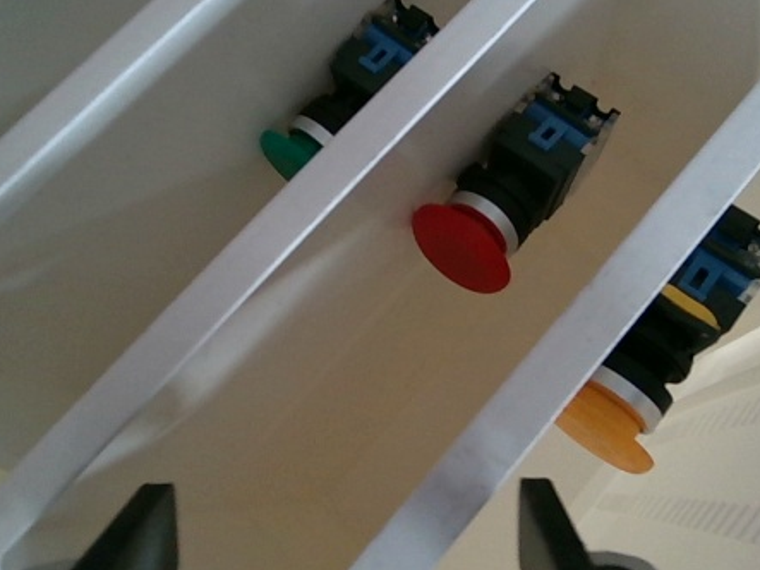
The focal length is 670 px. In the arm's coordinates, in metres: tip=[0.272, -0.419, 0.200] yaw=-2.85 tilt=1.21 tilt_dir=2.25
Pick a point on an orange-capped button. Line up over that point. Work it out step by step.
Orange-capped button: pixel (616, 433)
Going straight down, the gripper lands at: (91, 229)
Gap right in the picture ≈ 0.072 m
Gap up in the picture ≈ -0.037 m
Picture right, in the arm's axes = (cos(yaw), sin(yaw)) = (cos(-2.85), sin(-2.85)) = (-0.958, -0.287)
Picture up, in the arm's axes = (-sin(yaw), cos(yaw)) = (0.287, -0.958)
Move = gap right × picture right + gap up × picture up = 0.072 × (-0.958, -0.287) + (-0.037) × (0.287, -0.958) = (-0.080, 0.015) m
New position = tip + move = (0.272, -0.419) + (-0.080, 0.015) = (0.192, -0.404) m
Length of the move = √((-0.080)² + 0.015²) = 0.081 m
Lined up before the move (within 0.02 m)? 0.081 ≥ 0.02, so no
